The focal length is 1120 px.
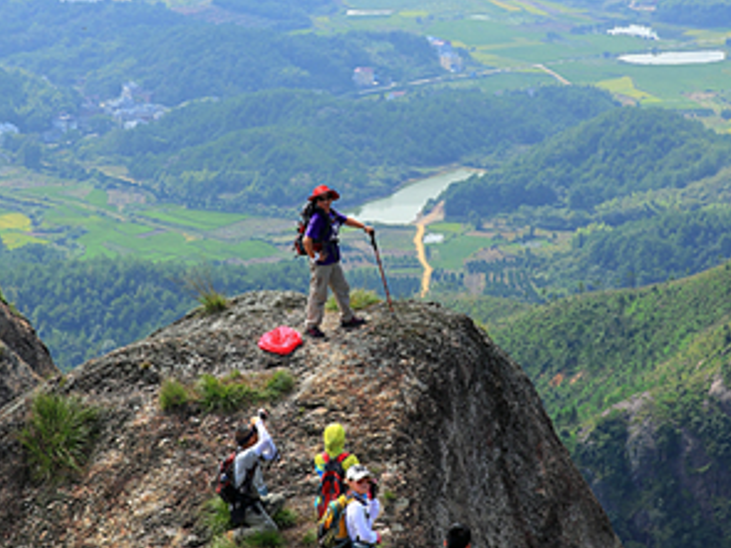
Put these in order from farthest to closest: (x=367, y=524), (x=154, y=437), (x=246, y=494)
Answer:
(x=154, y=437), (x=246, y=494), (x=367, y=524)

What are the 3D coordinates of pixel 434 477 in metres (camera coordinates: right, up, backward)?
(1.27, -3.74, -20.89)

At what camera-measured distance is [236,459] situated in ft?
63.1

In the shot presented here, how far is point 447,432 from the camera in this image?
2260 cm

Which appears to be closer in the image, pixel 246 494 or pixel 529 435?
pixel 246 494

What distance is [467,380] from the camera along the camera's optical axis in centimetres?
2465

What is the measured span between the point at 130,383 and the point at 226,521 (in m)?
5.98

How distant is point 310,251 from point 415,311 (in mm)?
4021

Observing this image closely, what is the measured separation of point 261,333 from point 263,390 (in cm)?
346

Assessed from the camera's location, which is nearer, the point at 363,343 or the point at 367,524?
the point at 367,524

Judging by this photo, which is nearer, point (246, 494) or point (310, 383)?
point (246, 494)

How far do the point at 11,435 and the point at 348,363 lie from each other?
781 cm

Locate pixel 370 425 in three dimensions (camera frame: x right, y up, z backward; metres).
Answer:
(0.09, -2.91, -21.77)

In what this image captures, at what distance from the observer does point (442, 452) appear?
21.8m

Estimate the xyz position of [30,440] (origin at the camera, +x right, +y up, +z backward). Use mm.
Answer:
(-7228, -3586, -24194)

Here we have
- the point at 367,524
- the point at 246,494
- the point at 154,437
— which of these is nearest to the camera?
the point at 367,524

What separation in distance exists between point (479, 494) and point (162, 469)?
6.35 metres

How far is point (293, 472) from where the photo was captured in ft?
69.1

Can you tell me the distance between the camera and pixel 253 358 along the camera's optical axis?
82.3ft

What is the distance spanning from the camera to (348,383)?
909 inches

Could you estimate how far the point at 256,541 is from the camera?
19.1 metres

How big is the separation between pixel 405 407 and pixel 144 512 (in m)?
5.35

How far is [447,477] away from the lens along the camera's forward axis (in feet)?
70.1
